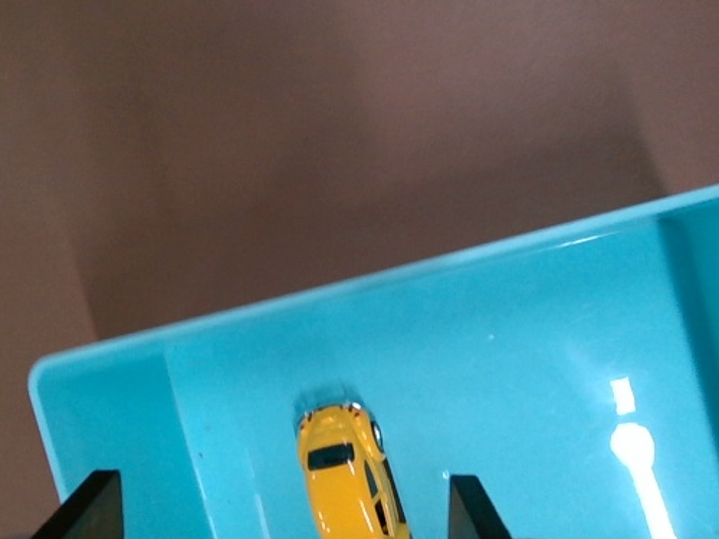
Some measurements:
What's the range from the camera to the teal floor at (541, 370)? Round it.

30 cm.

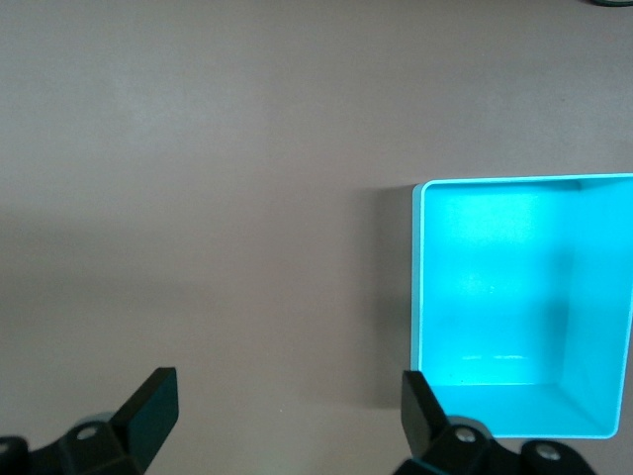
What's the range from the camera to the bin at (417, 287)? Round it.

47 cm.

